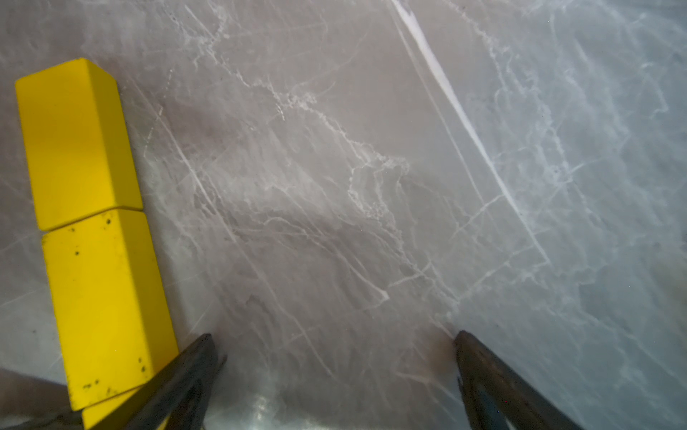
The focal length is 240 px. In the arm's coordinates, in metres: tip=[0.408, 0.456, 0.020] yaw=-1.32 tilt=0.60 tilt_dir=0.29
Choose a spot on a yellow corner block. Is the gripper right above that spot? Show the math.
Yellow corner block: pixel (118, 342)
Spot straight below the gripper: (338, 342)
Error right in the picture ≈ -0.079 m
Error up in the picture ≈ 0.004 m
Picture right, in the arm's axes = (cos(yaw), sin(yaw)) = (cos(-1.32), sin(-1.32)) = (0.248, -0.969)
Picture up, in the arm's axes = (-sin(yaw), cos(yaw)) = (0.969, 0.248)
Move = error right × picture right + error up × picture up = -0.079 × (0.248, -0.969) + 0.004 × (0.969, 0.248) = (-0.016, 0.078) m
Target = tip + move = (0.408, 0.456) + (-0.016, 0.078) = (0.392, 0.534) m
Distance to move = √((-0.016)² + 0.078²) = 0.080 m
Lined up (within 0.02 m)? 0.080 ≥ 0.02, so no
